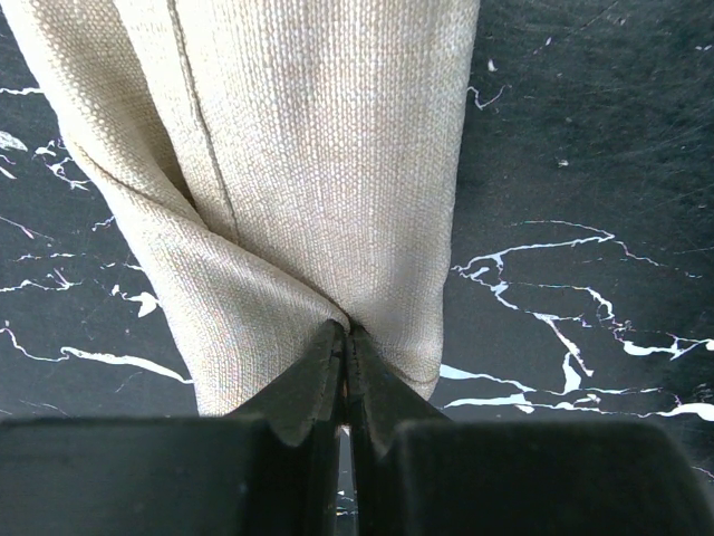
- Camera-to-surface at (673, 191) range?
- About 5 inches
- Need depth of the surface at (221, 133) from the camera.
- About 4 inches
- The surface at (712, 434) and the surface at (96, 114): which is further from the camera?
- The surface at (712, 434)
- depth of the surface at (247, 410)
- About 3 inches
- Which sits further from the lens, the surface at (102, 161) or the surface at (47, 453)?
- The surface at (102, 161)
